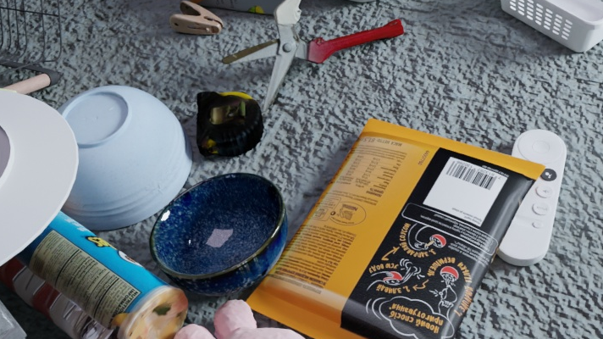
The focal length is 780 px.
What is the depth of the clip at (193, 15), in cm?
86.5
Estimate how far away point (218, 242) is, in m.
0.601
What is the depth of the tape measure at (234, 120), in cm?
74.1
